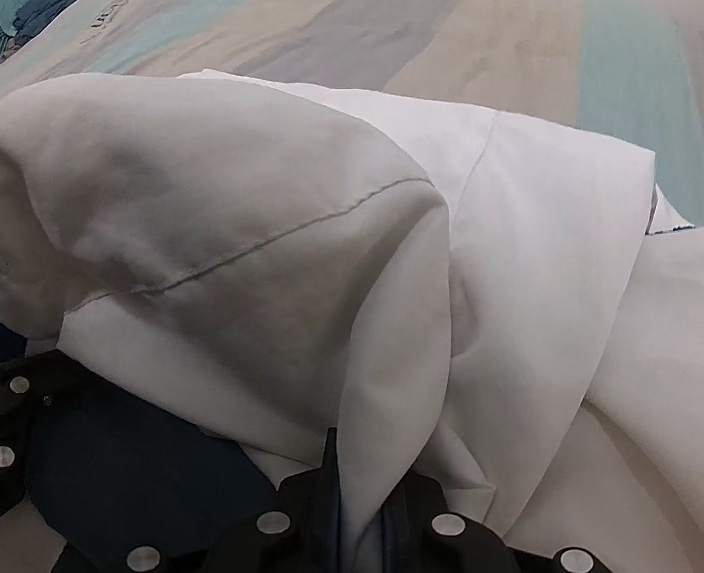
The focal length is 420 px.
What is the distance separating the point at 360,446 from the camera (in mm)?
80

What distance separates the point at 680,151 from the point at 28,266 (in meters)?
0.38

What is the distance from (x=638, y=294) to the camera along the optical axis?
0.12m

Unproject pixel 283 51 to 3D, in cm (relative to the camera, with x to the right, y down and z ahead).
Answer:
(-6.0, -20.9, 32.5)

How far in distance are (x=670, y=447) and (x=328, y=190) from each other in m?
0.12

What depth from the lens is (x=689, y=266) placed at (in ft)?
0.39

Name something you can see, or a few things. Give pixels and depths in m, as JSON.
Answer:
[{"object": "jacket", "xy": [284, 253], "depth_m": 0.086}]

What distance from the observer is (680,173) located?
215 millimetres

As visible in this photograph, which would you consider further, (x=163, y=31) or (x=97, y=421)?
(x=163, y=31)

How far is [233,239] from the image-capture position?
85 mm

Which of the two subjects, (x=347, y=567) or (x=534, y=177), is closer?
(x=347, y=567)

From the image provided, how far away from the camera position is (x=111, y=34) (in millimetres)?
475

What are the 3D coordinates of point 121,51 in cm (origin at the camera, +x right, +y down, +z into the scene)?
(-28.2, -30.3, 40.4)

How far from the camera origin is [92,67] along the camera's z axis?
39.2cm

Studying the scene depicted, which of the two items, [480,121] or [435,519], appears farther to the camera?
[480,121]

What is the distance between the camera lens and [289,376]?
9.9cm

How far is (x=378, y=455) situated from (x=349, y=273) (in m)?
0.04

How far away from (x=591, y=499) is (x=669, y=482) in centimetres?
2.9
